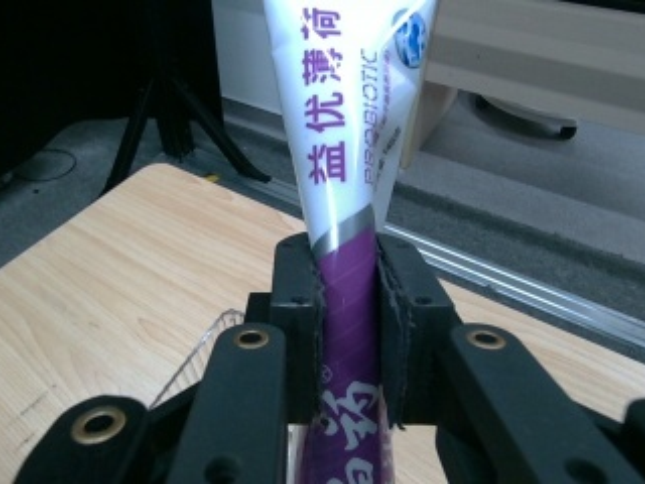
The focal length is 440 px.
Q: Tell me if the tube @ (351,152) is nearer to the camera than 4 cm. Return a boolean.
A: False
